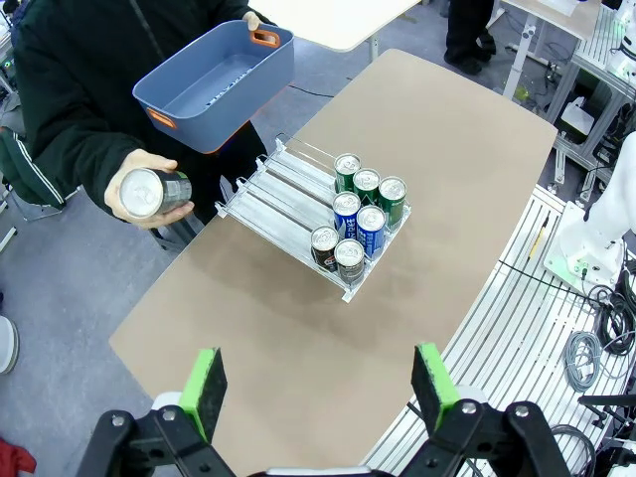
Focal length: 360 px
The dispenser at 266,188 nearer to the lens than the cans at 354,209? No.
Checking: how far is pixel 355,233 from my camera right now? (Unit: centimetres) 69.6 centimetres.
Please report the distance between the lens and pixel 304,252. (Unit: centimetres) 76.5 centimetres.
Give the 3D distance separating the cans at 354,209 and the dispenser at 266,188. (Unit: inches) 11.4 inches.
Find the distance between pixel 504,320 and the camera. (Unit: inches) 30.8 inches.
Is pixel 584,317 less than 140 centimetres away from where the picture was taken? Yes.
